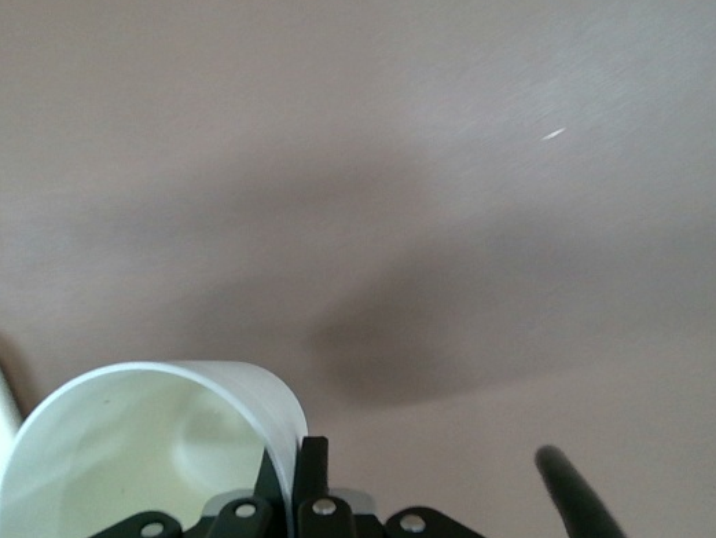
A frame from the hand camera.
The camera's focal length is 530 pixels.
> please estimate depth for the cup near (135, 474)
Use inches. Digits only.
7.0
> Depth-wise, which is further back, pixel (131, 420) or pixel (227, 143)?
pixel (227, 143)
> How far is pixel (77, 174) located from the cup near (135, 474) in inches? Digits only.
6.1
